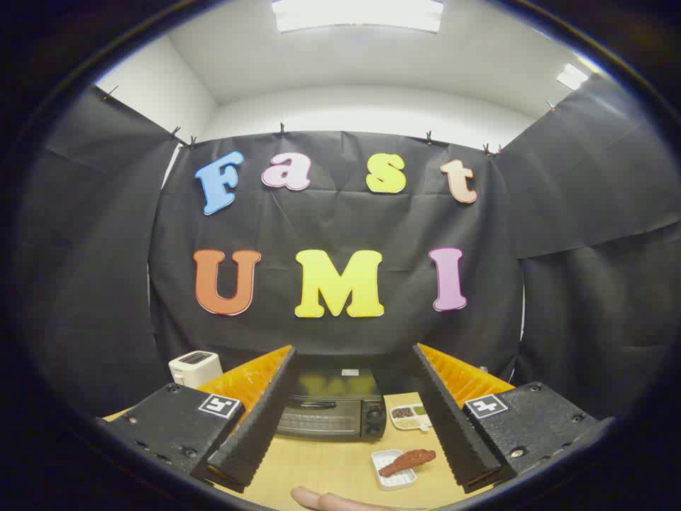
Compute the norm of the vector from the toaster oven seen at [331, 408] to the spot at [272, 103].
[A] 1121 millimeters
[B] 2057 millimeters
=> B
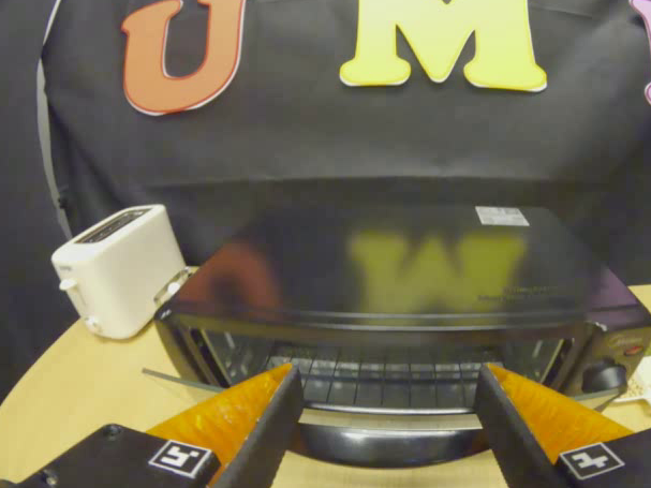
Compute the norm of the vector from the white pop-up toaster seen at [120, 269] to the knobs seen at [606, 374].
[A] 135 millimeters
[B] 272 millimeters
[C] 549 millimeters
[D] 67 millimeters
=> C
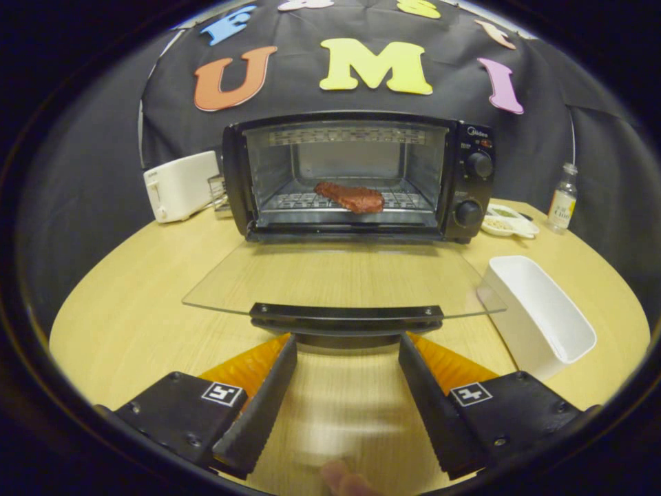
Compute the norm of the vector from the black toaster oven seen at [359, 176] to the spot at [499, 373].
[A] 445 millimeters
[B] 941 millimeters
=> A
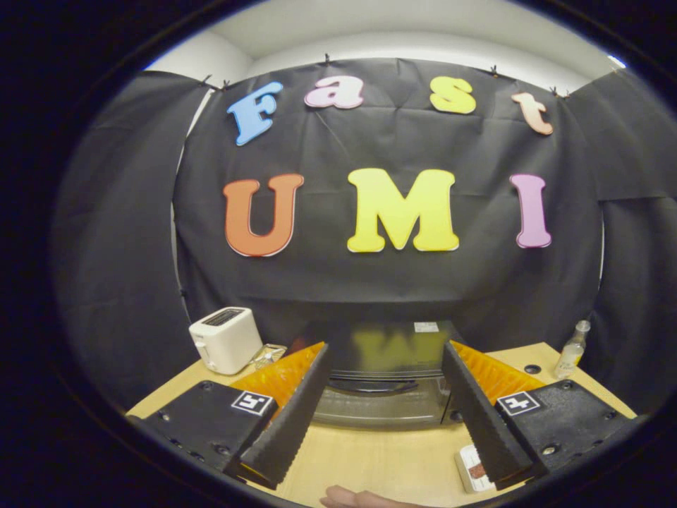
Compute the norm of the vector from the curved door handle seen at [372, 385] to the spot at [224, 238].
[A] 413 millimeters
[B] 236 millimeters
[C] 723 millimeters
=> C
